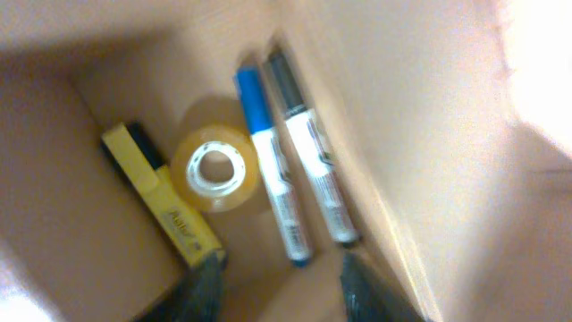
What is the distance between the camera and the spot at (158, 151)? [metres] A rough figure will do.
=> ~0.19 metres
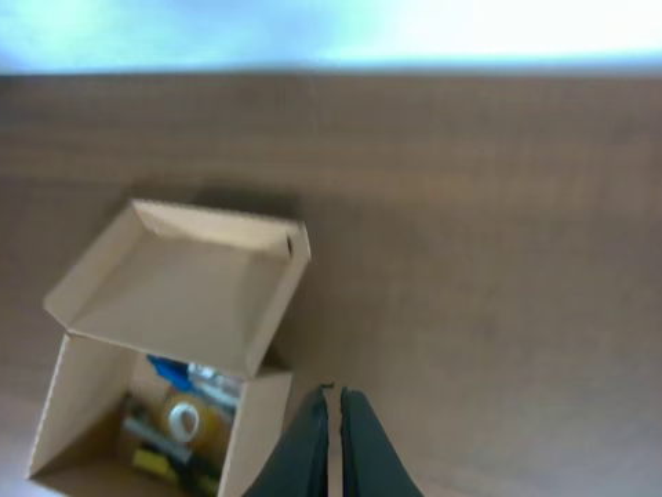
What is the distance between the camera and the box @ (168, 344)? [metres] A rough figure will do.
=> ~0.38 metres
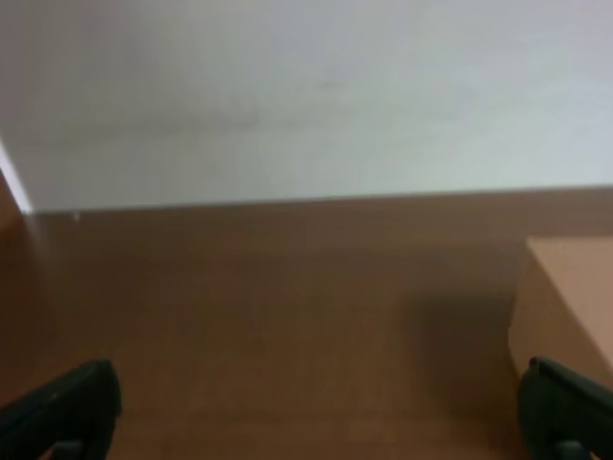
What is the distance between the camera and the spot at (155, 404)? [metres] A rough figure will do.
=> ~0.32 metres
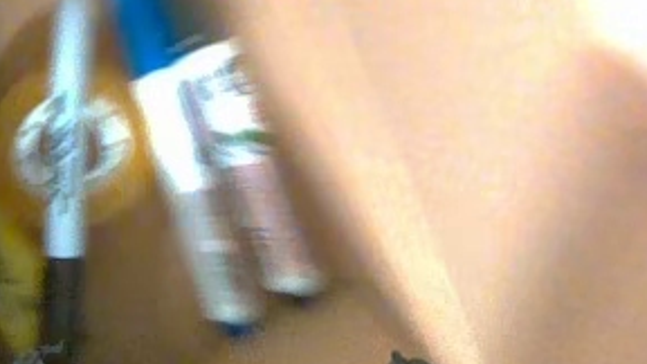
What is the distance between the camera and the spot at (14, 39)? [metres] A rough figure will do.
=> ~0.23 metres
